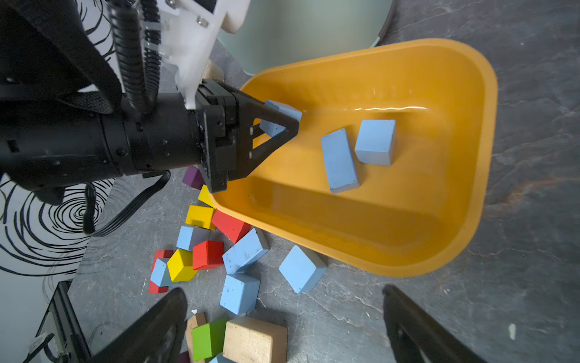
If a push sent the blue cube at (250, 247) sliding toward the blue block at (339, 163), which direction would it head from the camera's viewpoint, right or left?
right
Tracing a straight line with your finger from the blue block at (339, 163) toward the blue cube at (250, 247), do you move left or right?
left
